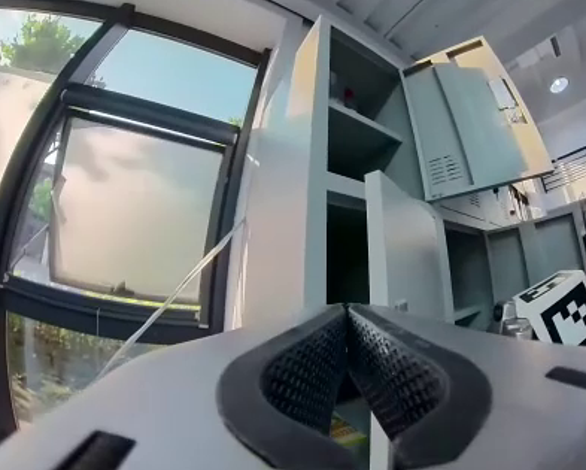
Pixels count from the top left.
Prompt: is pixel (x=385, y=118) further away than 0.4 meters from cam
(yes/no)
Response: Yes

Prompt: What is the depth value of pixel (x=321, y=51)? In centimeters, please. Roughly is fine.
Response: 36 centimeters

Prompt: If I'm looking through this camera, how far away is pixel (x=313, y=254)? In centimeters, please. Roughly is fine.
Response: 28 centimeters

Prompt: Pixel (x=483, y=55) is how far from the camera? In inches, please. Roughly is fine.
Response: 12 inches

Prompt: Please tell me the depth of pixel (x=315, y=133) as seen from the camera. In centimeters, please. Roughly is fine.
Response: 31 centimeters

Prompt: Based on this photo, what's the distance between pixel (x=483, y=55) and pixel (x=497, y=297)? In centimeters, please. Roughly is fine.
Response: 66 centimeters

